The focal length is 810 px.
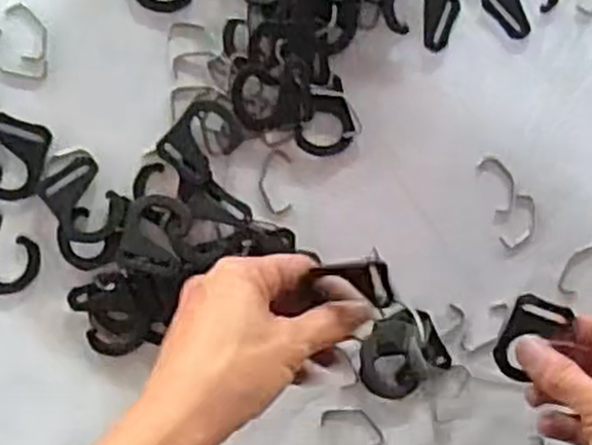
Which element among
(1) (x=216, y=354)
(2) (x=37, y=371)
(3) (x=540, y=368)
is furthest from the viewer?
(2) (x=37, y=371)

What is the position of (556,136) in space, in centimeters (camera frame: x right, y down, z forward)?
(15.5, -5.2, 47.0)

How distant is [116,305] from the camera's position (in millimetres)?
452

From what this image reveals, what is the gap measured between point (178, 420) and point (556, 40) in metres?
0.316

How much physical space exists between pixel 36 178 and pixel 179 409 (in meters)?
0.196

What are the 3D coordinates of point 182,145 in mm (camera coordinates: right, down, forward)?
(-62, -42, 462)

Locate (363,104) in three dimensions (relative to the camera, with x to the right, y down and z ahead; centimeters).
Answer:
(3.9, -6.7, 46.6)

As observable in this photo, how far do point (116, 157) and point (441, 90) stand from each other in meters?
0.187

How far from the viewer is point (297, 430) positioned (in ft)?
1.500

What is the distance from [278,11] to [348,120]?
0.231ft

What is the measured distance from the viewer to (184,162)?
1.509ft

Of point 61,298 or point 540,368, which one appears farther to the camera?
point 61,298

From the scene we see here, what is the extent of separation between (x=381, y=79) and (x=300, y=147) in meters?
0.061

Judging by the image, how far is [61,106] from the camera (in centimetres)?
46.1

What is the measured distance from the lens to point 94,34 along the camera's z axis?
46.3 centimetres

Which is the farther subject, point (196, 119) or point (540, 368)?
point (196, 119)

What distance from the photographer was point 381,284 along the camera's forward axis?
38.9 cm

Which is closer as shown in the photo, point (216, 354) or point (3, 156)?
point (216, 354)

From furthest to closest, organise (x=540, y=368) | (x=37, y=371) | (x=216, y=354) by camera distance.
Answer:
(x=37, y=371) → (x=540, y=368) → (x=216, y=354)

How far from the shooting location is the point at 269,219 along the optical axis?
0.460 m

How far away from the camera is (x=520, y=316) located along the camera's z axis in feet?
1.297

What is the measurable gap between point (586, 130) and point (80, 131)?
29.0 centimetres

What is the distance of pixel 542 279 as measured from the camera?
0.466 meters
